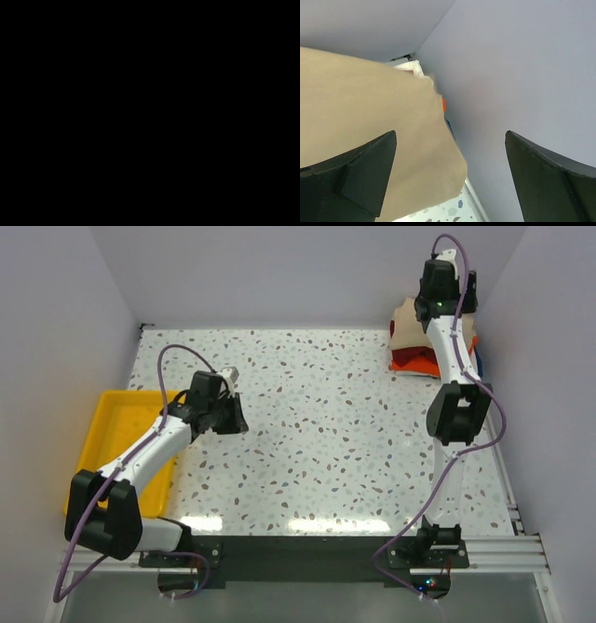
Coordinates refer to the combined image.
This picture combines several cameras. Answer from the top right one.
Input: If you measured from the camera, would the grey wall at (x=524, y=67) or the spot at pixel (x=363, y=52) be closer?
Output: The grey wall at (x=524, y=67)
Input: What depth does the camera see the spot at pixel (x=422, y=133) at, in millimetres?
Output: 281 mm
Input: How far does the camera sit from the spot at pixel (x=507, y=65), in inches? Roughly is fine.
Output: 10 in
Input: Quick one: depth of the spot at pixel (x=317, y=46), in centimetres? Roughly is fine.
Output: 27 cm
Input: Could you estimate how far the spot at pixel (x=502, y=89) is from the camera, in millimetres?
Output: 284 mm
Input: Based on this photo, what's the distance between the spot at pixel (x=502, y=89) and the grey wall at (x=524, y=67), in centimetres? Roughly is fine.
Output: 5 cm
